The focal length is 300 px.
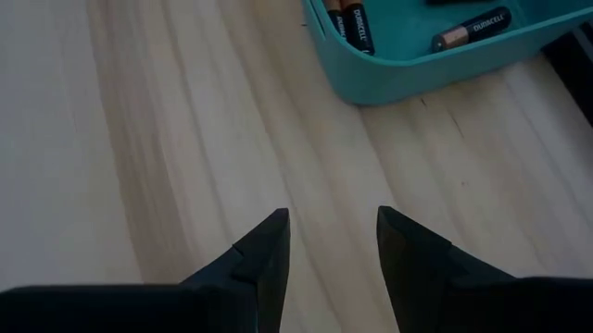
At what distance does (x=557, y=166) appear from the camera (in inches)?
6.82

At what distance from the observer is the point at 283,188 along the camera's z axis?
0.170 metres

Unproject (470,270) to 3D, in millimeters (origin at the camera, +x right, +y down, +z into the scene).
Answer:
(35, 21, 61)

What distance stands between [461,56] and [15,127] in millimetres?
247

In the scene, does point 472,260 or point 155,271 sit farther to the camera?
point 155,271

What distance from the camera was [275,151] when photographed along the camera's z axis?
0.575 ft

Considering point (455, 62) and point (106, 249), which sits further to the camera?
point (106, 249)

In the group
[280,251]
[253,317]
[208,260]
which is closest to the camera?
[253,317]

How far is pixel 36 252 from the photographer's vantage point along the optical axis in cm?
16.0

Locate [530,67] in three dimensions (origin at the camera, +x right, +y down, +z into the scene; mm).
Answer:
(148, -64, 190)

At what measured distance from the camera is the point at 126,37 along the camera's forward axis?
0.194 meters

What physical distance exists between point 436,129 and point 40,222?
231 millimetres

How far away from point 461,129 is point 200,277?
0.566 feet

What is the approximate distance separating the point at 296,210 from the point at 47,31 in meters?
0.199

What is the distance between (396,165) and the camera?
173 mm

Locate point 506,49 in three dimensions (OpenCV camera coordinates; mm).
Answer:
(101, -58, 145)

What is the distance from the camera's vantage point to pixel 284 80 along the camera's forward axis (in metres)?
0.187

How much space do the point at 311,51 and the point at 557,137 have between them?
0.157 m

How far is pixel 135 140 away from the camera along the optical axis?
17.6 centimetres

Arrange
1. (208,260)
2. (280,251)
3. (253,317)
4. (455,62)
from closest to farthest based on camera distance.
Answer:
(253,317) < (280,251) < (455,62) < (208,260)

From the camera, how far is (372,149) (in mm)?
176

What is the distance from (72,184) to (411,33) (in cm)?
22.4

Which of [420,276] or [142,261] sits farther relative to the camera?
[142,261]
